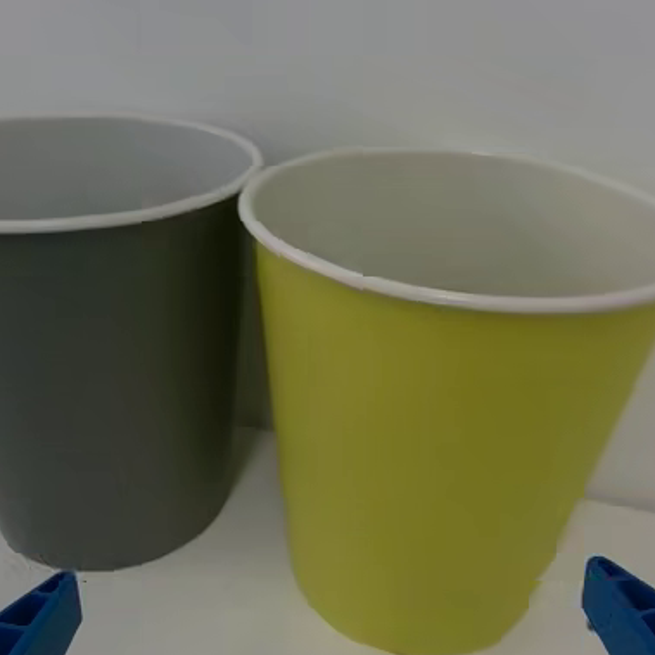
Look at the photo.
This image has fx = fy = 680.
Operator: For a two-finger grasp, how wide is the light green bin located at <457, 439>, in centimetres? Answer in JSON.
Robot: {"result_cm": 17.2}
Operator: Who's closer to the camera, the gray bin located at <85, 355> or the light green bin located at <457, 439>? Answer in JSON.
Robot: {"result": "light green bin"}
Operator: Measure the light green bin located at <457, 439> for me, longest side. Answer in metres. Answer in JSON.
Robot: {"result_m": 0.272}
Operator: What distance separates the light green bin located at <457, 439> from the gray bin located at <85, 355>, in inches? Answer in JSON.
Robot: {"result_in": 6.9}
